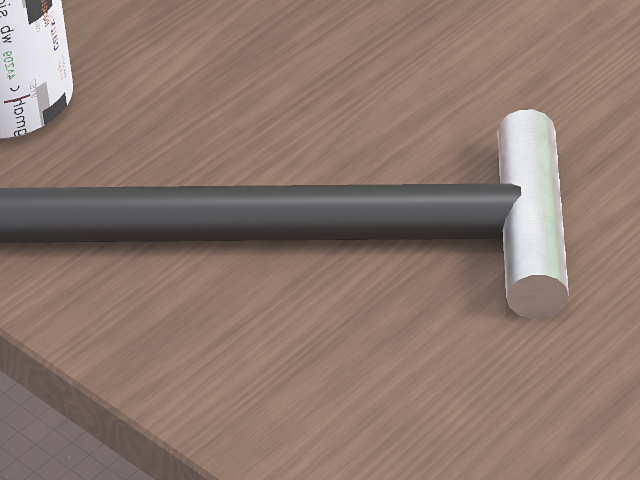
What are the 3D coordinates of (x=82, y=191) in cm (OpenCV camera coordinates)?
(-10.7, -2.2, 99.6)

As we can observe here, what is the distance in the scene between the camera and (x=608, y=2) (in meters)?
1.13

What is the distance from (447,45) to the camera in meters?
1.10

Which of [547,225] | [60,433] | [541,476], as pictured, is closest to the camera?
[541,476]

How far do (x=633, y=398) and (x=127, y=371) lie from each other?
0.22 meters

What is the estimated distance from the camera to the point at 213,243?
39.57 inches

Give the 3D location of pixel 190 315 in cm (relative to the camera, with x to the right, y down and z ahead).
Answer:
(-5.7, 3.3, 97.2)

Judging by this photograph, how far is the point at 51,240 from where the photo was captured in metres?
1.00

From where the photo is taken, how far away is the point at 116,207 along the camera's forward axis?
3.248 feet

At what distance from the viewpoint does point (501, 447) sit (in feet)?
2.99

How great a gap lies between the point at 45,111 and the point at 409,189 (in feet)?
0.62

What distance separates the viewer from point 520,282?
3.113 feet

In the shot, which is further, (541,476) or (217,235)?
(217,235)

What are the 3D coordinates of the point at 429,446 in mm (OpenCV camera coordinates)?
(45, 85, 912)

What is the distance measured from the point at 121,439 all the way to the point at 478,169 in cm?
21.9

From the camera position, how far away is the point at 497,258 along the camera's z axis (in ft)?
3.25

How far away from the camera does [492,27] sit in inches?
43.86

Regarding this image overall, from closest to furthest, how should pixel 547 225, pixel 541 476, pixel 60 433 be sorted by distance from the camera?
pixel 541 476 < pixel 547 225 < pixel 60 433

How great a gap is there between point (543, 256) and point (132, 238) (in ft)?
0.61

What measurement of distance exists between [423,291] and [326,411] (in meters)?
0.08

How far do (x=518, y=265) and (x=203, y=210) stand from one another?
0.14 meters

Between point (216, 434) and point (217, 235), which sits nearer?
point (216, 434)
